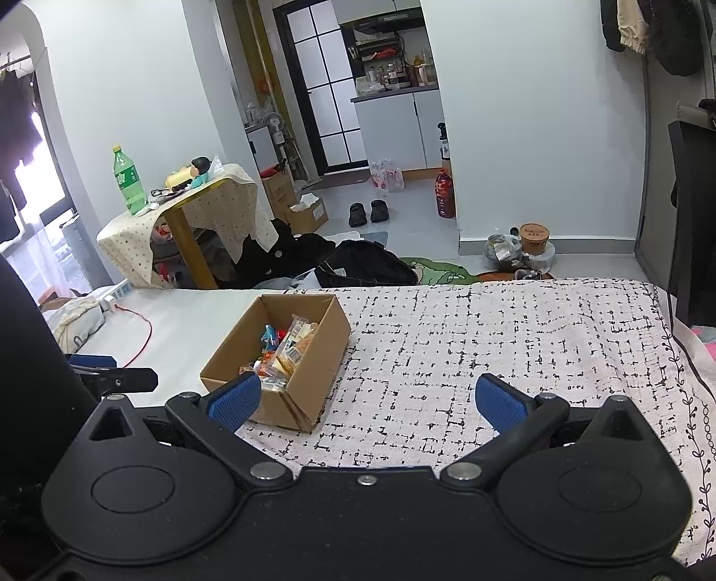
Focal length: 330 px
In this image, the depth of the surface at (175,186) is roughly 92.3 centimetres.
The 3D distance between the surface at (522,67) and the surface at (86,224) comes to 226.2 centimetres.
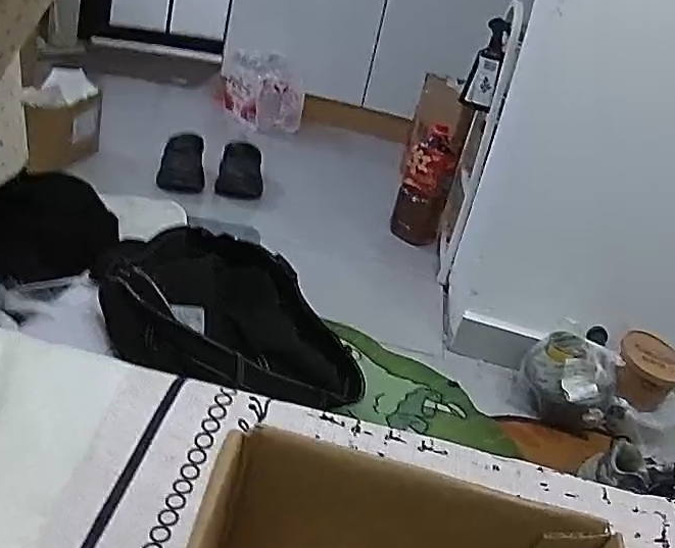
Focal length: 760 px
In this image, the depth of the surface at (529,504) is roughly 27.2 centimetres.
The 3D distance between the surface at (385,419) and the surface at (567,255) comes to 49.4 centimetres.
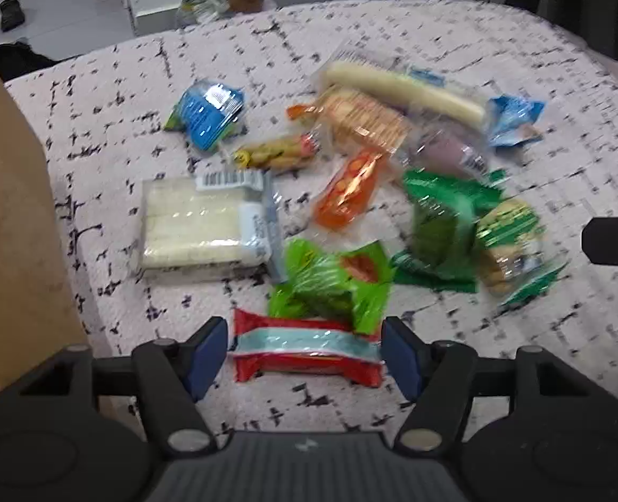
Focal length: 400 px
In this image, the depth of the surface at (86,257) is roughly 19.6 centimetres.
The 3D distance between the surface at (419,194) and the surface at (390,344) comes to 9.0 centimetres.
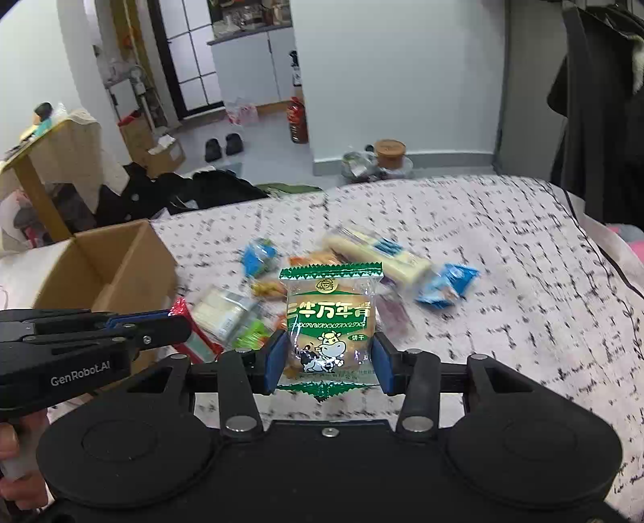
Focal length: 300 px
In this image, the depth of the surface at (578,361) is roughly 18.6 centimetres.
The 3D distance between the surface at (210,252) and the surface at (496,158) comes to 145.8 centimetres.
